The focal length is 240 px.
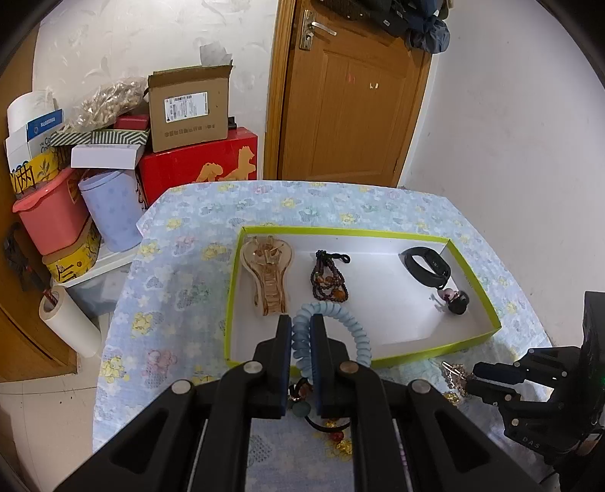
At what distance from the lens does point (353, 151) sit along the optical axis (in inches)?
43.42

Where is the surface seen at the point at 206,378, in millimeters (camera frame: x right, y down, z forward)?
(-76, 103, 152)

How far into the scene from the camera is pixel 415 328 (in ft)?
0.68

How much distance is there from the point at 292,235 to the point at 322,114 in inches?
33.18

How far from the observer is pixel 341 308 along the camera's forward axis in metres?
0.13

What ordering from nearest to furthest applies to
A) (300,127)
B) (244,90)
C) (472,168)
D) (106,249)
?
(106,249), (244,90), (300,127), (472,168)

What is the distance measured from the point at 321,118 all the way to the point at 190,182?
60.3cm

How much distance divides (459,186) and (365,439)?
1.42 metres

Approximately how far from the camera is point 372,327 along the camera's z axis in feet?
0.68

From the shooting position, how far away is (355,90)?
872 mm

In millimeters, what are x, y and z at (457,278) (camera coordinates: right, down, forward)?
(209, 40, 264)

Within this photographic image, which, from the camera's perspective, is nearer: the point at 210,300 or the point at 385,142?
the point at 210,300

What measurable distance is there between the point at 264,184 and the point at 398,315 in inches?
11.86

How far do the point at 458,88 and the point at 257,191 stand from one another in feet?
4.38

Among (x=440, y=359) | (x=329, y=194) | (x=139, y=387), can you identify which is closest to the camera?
(x=139, y=387)

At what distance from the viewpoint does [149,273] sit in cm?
22.2

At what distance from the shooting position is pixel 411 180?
55.92 inches

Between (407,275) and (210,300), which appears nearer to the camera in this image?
(210,300)

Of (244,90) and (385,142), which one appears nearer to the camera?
(244,90)

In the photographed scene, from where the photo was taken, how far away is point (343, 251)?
0.28 m

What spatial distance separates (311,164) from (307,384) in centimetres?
101.4

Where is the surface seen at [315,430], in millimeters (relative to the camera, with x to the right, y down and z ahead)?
(10, 134, 133)

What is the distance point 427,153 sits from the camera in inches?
48.56
